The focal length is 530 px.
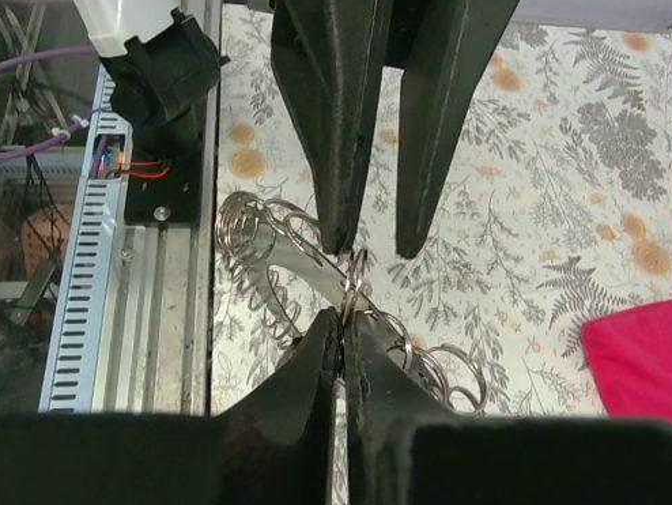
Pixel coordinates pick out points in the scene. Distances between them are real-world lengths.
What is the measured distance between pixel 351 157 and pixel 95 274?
0.421 metres

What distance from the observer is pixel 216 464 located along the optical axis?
0.032 m

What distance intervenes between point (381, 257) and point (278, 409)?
454 millimetres

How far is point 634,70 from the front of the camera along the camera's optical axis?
721 mm

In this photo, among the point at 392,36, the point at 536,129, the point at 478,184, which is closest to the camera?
the point at 392,36

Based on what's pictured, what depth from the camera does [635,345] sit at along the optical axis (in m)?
0.498

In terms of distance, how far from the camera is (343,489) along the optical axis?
0.090 m

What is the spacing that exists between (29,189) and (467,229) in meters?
0.439

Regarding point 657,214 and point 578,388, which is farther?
point 657,214

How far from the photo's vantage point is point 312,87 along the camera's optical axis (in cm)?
16.3

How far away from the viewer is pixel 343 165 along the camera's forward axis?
0.131m

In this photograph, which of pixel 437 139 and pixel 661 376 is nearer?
pixel 437 139

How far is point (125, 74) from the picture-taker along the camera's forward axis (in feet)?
1.411

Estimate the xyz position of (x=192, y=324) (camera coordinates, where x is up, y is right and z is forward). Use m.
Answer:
(-0.064, -0.127, 0.475)

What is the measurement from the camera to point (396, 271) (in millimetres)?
525

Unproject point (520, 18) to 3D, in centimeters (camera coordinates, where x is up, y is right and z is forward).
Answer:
(35.5, 27.9, 79.7)

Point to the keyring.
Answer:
(355, 274)

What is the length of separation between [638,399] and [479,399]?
149mm
